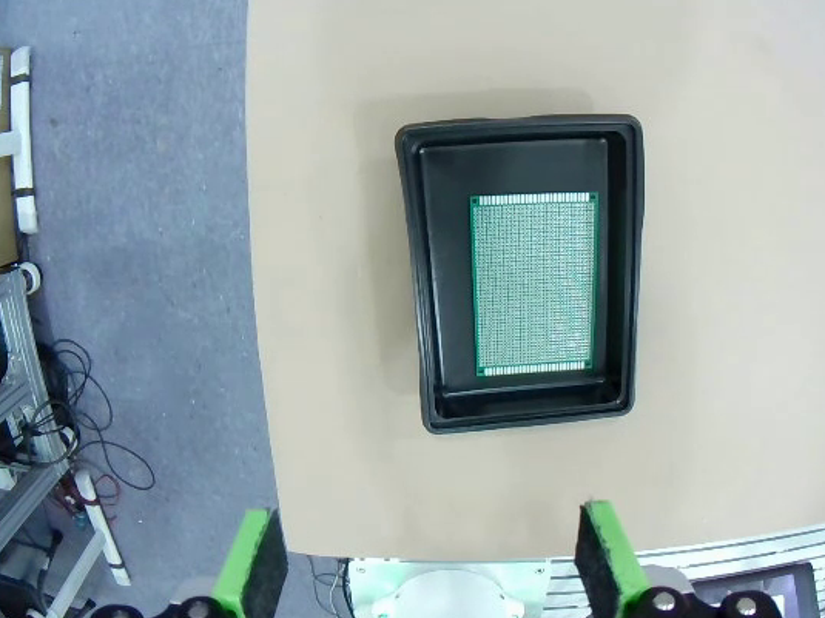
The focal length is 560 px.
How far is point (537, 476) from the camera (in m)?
0.409
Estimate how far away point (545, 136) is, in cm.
29.8
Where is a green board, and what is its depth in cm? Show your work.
Position in the image: (534, 239)
Edges: (472, 285), (595, 282)
Apparent size = √((595 - 472)² + (285 - 282)²) = 123 px
Physical size ≈ 8.1 cm
Distance from the camera = focal length · physical size / apparent size = 560 · 8.1 / 123 = 36.9 cm
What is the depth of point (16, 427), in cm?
118.2
